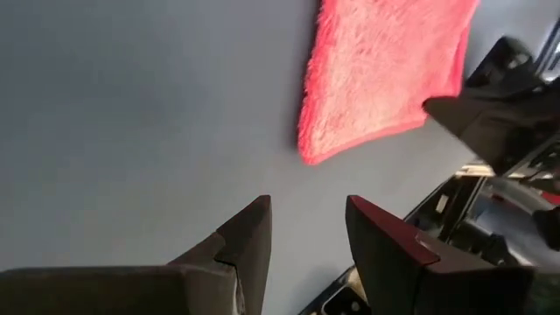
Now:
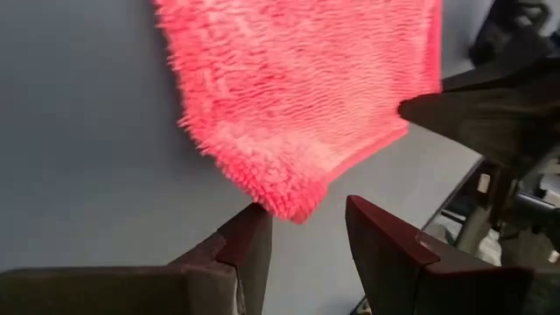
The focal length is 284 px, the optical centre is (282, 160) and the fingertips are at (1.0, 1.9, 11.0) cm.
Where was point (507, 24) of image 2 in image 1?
[500, 64]
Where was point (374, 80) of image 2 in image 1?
[412, 77]
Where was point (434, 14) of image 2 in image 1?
[464, 33]
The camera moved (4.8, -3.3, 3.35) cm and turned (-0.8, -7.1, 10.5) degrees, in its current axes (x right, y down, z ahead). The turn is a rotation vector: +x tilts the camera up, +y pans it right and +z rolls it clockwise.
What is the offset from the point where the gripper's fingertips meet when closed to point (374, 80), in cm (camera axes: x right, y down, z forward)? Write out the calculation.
In image 1: (412, 77)
Lens distortion: small
With the camera's turn undone = (412, 77) rotated by (0.8, 7.1, -10.5) degrees = (438, 40)
Shift in x = 438 - 374 = 64 px
Pixels from centre = 438 - 282 = 156 px
Depth = (focal length * move right - pixels from centre * move ahead) / shift = (284 * 4.8 - 156 * 3.35) / 64 = (1363.2 - 522.6) / 64 = 840.6 / 64 = 13.1 cm
Right of the camera = (x - centre x) * depth / focal length = (374 - 282) * 13.1 / 284 = 4.2 cm
Down from the camera = (y - centre y) * depth / focal length = (80 - 160) * 13.1 / 284 = -3.7 cm
Offset = (right, down, depth) - fingertips = (4.2, -3.7, 13.1) - (1.0, 1.9, 11.0) = (3.2, -5.6, 2.1) cm
Between the fingers? no
